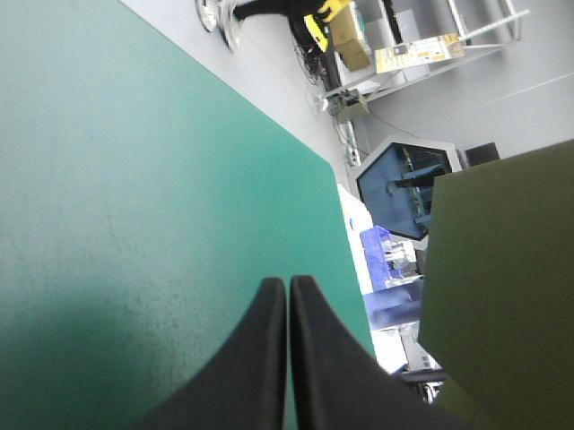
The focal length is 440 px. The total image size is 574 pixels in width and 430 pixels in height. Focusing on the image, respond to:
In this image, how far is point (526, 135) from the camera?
3779 mm

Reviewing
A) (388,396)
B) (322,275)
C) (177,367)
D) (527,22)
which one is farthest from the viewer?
(527,22)

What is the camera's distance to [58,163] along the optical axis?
1.132 ft

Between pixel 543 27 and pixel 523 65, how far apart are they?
35.4 cm

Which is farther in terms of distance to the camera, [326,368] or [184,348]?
[184,348]

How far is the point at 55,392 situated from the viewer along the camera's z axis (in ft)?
0.948

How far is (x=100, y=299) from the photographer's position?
34.2 cm

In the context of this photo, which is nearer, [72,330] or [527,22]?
[72,330]

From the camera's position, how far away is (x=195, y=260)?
461mm

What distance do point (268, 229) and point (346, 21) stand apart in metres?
3.299

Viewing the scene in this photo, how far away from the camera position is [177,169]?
478 mm

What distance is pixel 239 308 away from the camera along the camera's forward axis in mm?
506

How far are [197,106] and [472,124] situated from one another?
3.898 metres

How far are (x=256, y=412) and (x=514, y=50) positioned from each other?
4520 mm

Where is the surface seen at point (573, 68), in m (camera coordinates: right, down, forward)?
(2.383, -1.029, 3.687)

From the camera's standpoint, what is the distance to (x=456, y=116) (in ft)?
13.327

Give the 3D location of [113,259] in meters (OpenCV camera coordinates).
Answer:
(-0.139, 0.054, 0.365)
